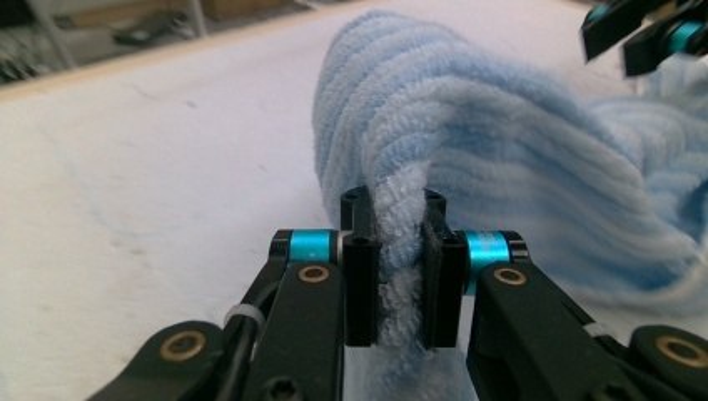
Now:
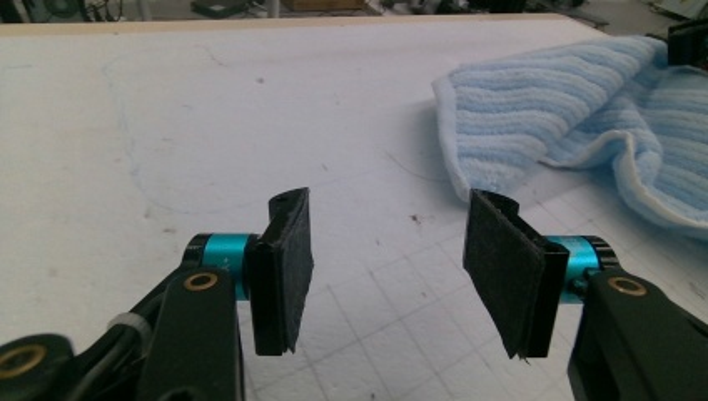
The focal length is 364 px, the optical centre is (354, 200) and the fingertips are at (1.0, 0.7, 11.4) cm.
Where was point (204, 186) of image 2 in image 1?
[160, 209]
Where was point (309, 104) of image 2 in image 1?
[240, 116]
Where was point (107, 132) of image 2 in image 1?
[60, 183]
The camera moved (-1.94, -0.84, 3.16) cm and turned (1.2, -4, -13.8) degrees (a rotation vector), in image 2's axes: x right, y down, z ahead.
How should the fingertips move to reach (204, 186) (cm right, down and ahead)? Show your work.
Same point in image 1: (160, 209)
Lens distortion: small
Corrected for the turn = (160, 209) rotated by (-1.2, 4, 13.8) degrees = (194, 174)
Parallax in y = 174 - 186 = -12 px
Pixels from centre = 174 - 200 = -26 px
Depth = (focal length × move down - pixels from centre × move ahead) / parallax = (364 × (-0.84) - (-26) × 3.16) / (-12) = (-305.76 - (-82.16)) / (-12) = -223.6 / (-12) = 18.6 cm
Right of the camera = (x - centre x) × depth / focal length = (204 - 354) × 18.6 / 364 = -7.7 cm
Down from the camera = (y - centre y) × depth / focal length = (186 - 200) × 18.6 / 364 = -0.7 cm
From the fingertips = (right, down, depth) - fingertips = (-7.7, -0.7, 18.6) - (1.0, 0.7, 11.4) = (-8.7, -1.4, 7.2) cm
Between the fingers? no
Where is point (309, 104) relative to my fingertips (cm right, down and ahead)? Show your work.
Same point in image 1: (240, 116)
Lens distortion: small
Corrected for the turn = (240, 116) rotated by (-1.2, 4, 13.8) degrees = (289, 104)
Parallax in x = 289 - 309 = -20 px
Pixels from centre = 289 - 354 = -65 px
Depth = (focal length × move right - pixels from centre × move ahead) / parallax = (364 × (-1.94) - (-65) × 3.16) / (-20) = (-706.16 - (-205.4)) / (-20) = -500.76 / (-20) = 25.0 cm
Right of the camera = (x - centre x) × depth / focal length = (309 - 354) × 25.0 / 364 = -3.1 cm
Down from the camera = (y - centre y) × depth / focal length = (104 - 200) × 25.0 / 364 = -6.6 cm
From the fingertips = (right, down, depth) - fingertips = (-3.1, -6.6, 25.0) - (1.0, 0.7, 11.4) = (-4.1, -7.3, 13.6) cm
Between the fingers? no
